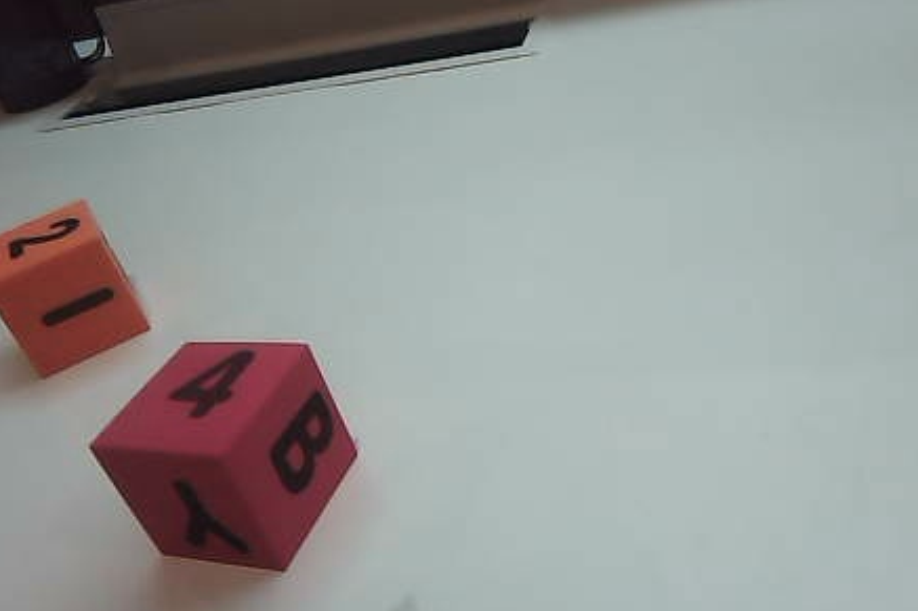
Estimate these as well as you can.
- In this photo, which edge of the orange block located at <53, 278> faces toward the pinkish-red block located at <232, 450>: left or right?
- right
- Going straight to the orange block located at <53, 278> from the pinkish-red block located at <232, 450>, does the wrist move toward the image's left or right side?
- left
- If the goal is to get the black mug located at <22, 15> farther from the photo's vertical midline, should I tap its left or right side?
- right
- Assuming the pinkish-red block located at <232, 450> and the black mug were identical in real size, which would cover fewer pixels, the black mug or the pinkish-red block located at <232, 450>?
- the black mug
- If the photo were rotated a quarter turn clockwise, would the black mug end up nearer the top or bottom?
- top
